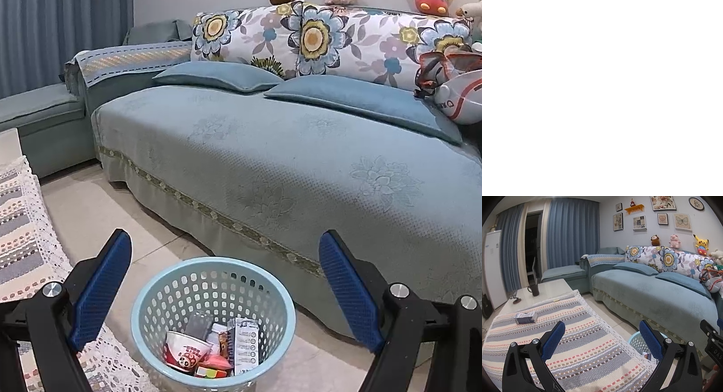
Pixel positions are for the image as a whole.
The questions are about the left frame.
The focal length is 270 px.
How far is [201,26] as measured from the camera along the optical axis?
1281mm

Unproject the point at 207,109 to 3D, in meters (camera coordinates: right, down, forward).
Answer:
(-0.104, -0.269, 0.826)

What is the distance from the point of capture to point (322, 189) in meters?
0.51

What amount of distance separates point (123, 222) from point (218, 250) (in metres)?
0.45

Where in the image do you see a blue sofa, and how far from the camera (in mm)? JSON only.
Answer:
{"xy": [295, 164], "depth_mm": 555}

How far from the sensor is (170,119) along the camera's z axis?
31.85 inches

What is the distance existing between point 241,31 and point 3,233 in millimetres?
1221

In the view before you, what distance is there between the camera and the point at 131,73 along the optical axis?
1178mm

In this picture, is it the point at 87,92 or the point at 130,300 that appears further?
the point at 87,92

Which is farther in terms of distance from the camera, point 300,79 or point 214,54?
point 214,54

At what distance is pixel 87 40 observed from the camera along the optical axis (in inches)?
73.96

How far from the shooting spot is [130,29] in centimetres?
204.6

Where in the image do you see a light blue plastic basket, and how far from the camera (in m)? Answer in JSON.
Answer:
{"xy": [157, 302], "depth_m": 0.473}

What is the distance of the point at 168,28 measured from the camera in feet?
5.52

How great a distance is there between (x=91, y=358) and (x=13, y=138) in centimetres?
100.4

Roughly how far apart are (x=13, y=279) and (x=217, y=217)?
551mm

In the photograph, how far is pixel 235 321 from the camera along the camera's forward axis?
517 millimetres

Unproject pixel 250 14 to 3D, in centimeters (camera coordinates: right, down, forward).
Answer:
(5.4, -85.8, 109.7)

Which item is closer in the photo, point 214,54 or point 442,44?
point 442,44
